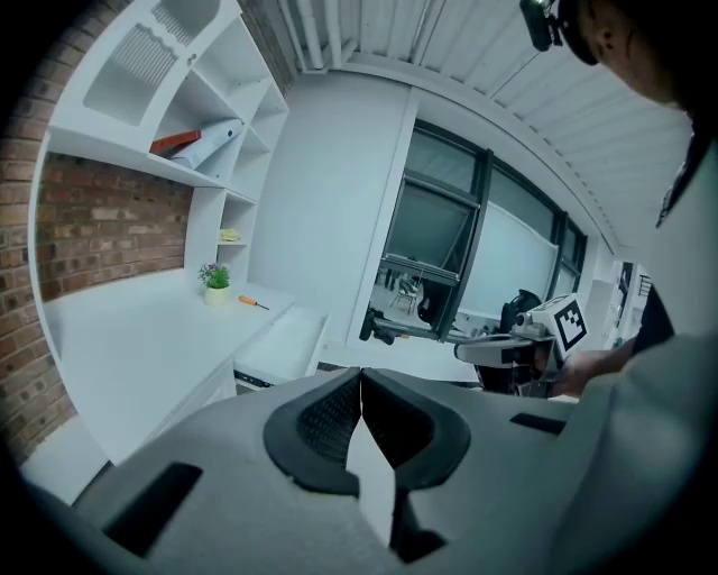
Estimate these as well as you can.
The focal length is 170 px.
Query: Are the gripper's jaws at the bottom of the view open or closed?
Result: The gripper is closed, with its fingertips meeting.
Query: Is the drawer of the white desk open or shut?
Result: The desk drawer is pulled open.
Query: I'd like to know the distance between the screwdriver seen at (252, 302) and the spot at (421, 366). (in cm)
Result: 145.1 centimetres
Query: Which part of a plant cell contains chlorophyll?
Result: The chloroplast
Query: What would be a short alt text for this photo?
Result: Gripper's view of a white desk and shelves
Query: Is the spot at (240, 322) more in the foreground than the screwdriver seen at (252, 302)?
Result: yes
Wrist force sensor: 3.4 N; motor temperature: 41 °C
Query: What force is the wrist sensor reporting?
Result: The wrist sensor reports a force of 3.4 N.
